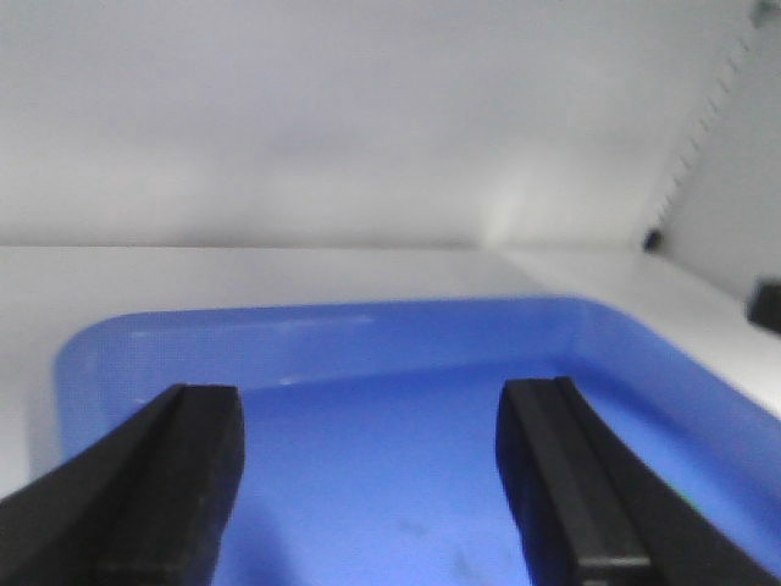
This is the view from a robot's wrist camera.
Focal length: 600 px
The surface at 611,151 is 10 cm above the table.
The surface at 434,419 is 0 cm above the table.
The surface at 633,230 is 2 cm above the table.
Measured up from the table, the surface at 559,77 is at 15 cm.
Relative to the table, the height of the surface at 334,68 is 13 cm.
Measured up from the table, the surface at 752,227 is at 6 cm.
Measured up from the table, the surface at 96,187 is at 4 cm.
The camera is 17 cm above the table.
